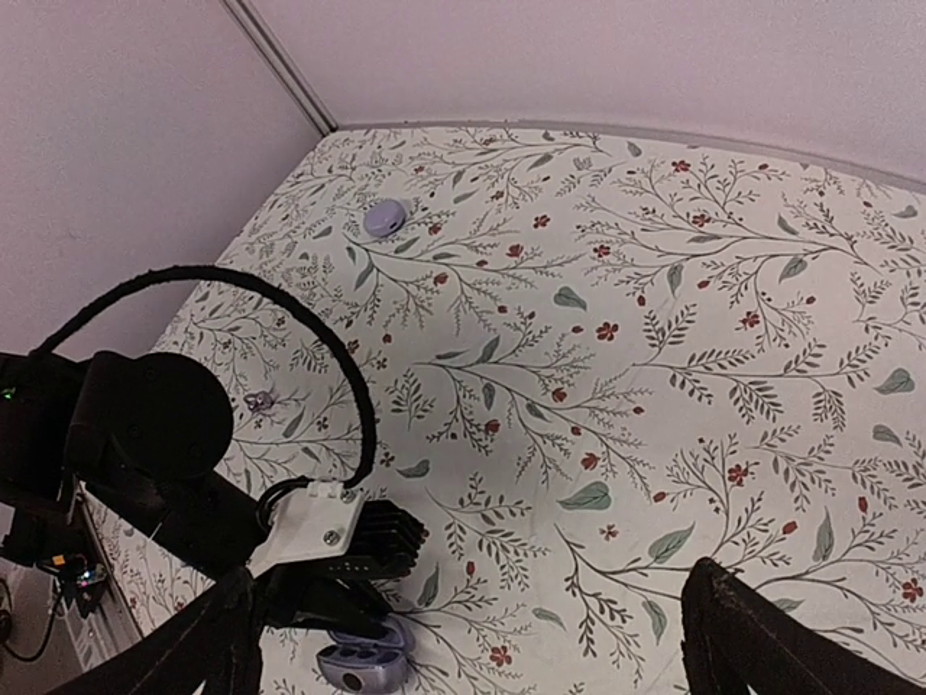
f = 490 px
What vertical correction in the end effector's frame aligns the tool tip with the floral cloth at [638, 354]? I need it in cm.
For the arm to point straight at the floral cloth at [638, 354], its up/down shift in the tool frame is 6.0 centimetres down.
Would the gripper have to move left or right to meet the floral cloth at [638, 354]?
Relative to the end effector, the floral cloth falls on the right.
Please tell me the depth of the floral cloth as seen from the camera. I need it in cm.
The distance between the lens and the floral cloth is 33.4 centimetres.
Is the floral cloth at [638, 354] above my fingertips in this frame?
Yes.
